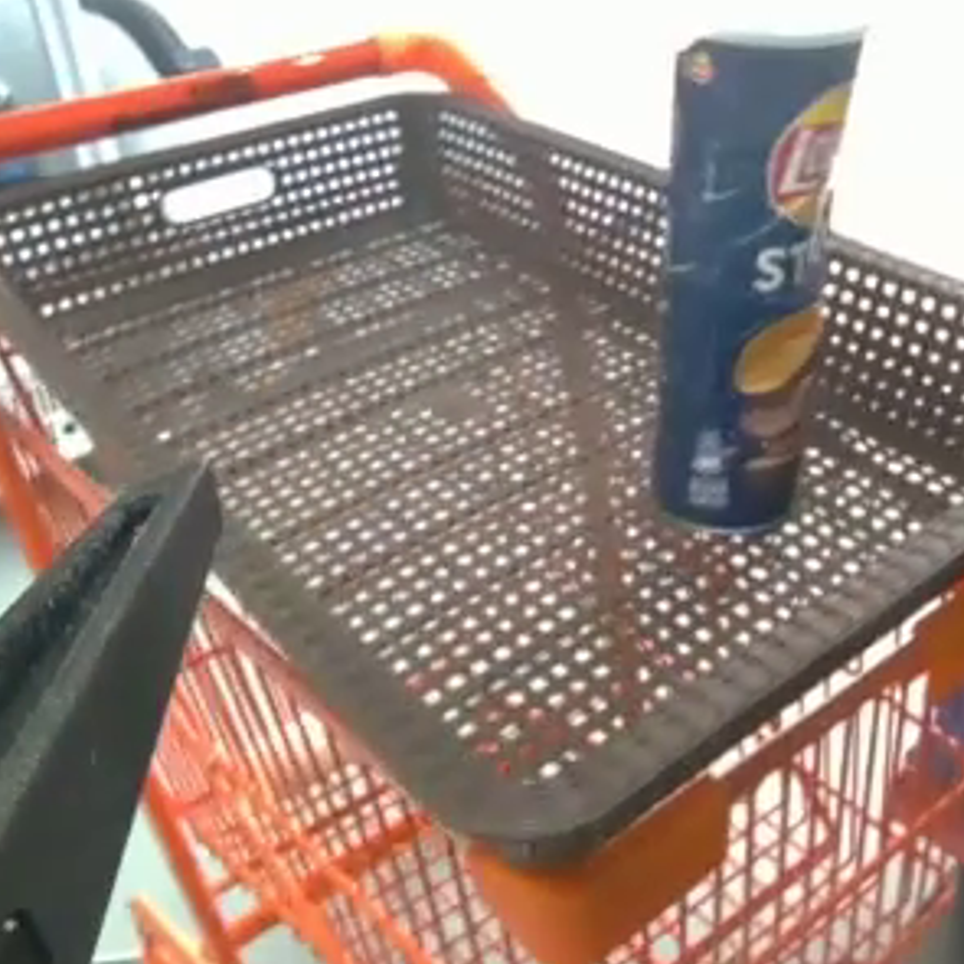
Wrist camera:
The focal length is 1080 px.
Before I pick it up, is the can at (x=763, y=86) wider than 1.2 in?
yes
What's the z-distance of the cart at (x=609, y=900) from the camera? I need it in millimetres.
I'd say 350 mm.
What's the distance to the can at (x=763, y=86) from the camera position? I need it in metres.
It's about 0.343 m away.
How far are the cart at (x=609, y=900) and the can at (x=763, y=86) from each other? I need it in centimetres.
About 26.7 cm, straight-line.
